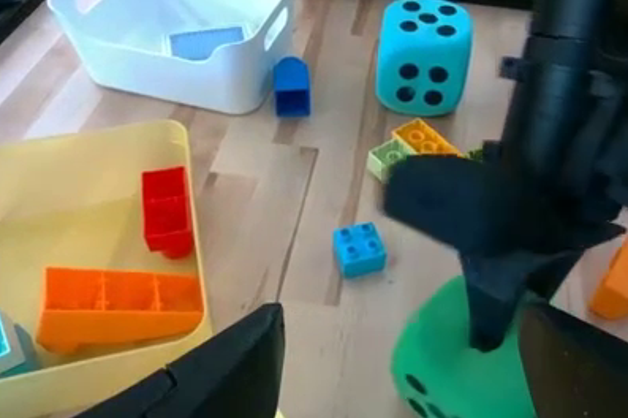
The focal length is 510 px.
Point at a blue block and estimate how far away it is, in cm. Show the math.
Pixel: (361, 252)
Endpoints: (354, 225), (365, 272)
Apparent size = sqrt((365 - 354)^2 + (272 - 225)^2) = 48 px
True size: about 3.7 cm
Depth = focal length * true size / apparent size = 510 * 3.7 / 48 = 39.3 cm
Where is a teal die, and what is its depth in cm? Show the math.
Pixel: (424, 53)
Endpoints: (378, 51), (469, 62)
Apparent size = sqrt((469 - 378)^2 + (62 - 51)^2) = 92 px
True size: about 8.0 cm
Depth = focal length * true size / apparent size = 510 * 8.0 / 92 = 44.3 cm
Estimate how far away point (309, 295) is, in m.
0.373
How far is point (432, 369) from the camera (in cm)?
28.0
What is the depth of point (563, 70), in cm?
21.3
